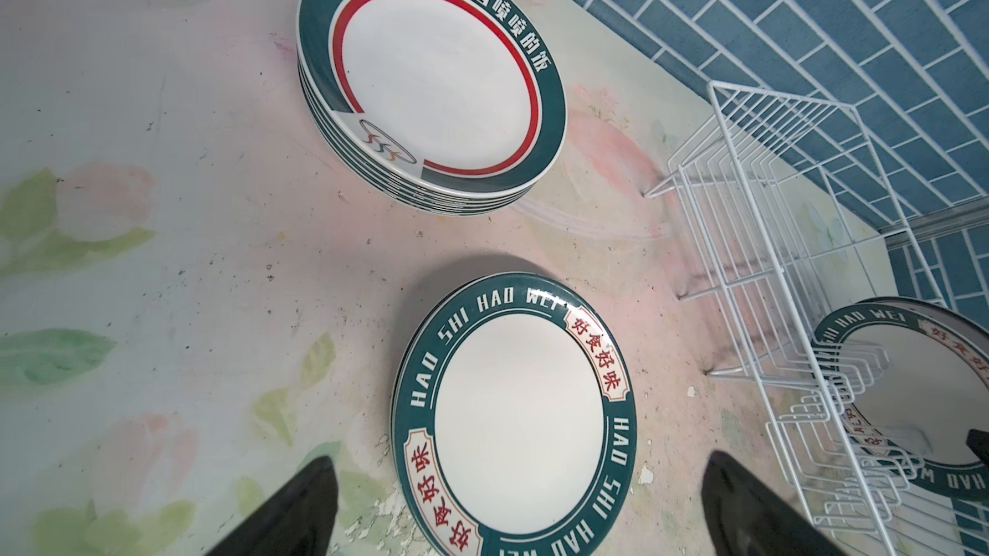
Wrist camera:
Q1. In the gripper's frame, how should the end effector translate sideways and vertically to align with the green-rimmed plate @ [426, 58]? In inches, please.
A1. left by 2.7 in; up by 3.3 in

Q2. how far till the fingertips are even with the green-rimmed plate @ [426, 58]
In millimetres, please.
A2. approx. 269 mm

